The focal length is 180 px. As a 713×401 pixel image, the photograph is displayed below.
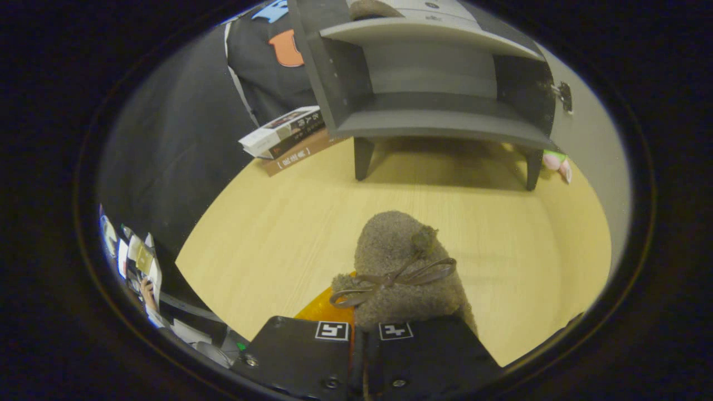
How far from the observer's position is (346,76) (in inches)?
9.59

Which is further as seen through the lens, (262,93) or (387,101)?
(262,93)

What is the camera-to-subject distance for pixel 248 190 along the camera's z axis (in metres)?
0.412

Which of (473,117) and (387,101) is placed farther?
(387,101)

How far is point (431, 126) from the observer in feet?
0.664

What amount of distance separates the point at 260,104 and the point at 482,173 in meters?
0.921

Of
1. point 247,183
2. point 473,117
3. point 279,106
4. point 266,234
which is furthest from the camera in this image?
point 279,106

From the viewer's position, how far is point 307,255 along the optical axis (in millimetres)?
243

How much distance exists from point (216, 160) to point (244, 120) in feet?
0.825

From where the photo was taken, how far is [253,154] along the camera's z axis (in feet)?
1.208

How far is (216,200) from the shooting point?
417mm

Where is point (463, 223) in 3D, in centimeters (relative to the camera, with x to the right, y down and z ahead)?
(14.9, 3.5, 23.2)

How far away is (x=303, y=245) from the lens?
10.17 inches

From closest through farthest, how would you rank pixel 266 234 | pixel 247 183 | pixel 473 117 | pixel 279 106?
pixel 473 117 < pixel 266 234 < pixel 247 183 < pixel 279 106

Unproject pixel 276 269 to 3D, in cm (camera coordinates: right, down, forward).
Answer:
(-12.8, 11.6, 23.0)

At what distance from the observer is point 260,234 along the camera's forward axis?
0.953ft

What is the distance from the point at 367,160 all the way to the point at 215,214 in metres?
0.433

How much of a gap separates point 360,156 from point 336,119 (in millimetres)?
99

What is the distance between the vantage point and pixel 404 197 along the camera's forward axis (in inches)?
11.55

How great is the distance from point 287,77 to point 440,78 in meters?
0.578

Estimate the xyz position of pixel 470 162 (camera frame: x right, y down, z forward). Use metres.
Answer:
(0.234, -0.100, 0.327)

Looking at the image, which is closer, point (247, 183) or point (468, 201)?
point (468, 201)

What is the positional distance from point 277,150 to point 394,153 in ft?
0.960
